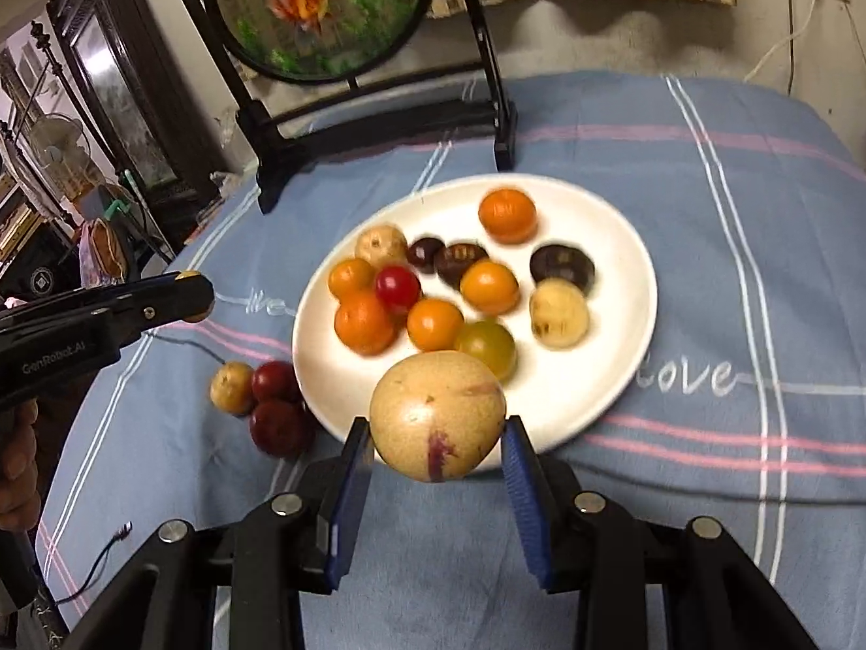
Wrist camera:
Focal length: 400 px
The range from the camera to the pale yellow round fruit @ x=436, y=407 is 10.3 centimetres.
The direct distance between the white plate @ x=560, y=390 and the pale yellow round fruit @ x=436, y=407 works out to 14.3 centimetres.
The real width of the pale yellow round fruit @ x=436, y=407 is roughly 3.9 centimetres.
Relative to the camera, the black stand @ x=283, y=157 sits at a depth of 52.7 centimetres.
